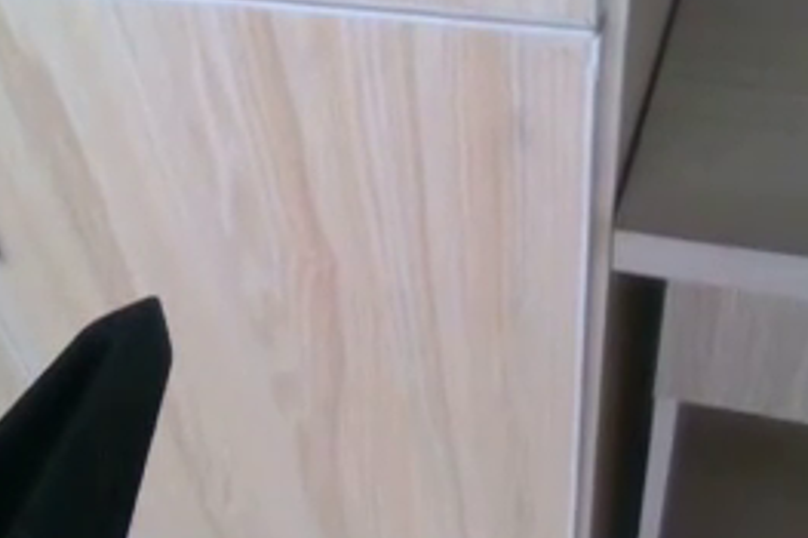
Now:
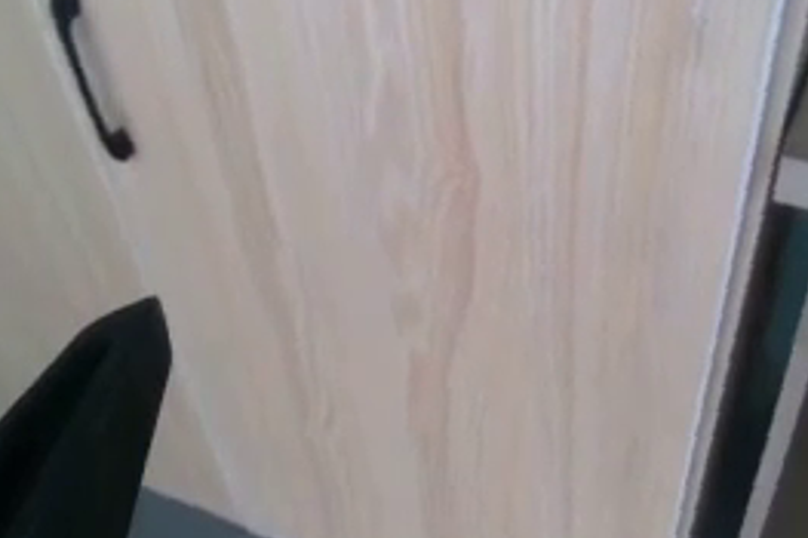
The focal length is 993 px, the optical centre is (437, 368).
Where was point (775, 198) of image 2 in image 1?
[616, 267]
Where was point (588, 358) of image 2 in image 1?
[464, 421]
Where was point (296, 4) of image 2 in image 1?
[136, 114]
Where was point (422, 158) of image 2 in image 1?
[278, 249]
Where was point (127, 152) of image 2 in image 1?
out of view
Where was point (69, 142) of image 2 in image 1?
out of view
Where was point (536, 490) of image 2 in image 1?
out of view
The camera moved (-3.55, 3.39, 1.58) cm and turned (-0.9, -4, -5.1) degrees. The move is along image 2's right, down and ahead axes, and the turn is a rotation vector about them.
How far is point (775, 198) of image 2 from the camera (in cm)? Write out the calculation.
In image 1: (616, 267)
Lens distortion: small
Without the rotation = (616, 267) rotated by (0.9, 4, 5.1) degrees = (698, 269)
Disparity in x = 698 − 775 = -77 px
Pixels from centre = 698 − 437 = 261 px
Depth = (focal length × move right − pixels from centre × move ahead) / disparity = (993 × (-3.55) − 261 × 1.58) / (-77) = (-3525.15 − 412.38) / (-77) = -3937.53 / (-77) = 51.1 cm
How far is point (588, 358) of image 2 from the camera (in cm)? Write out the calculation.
In image 1: (464, 421)
Lens distortion: small
Without the rotation = (464, 421) rotated by (0.9, 4, 5.1) degrees = (529, 411)
Disparity in x = 529 − 588 = -59 px
Pixels from centre = 529 − 437 = 92 px
Depth = (focal length × move right − pixels from centre × move ahead) / disparity = (993 × (-3.55) − 92 × 1.58) / (-59) = (-3525.15 − 145.36) / (-59) = -3670.51 / (-59) = 62.2 cm
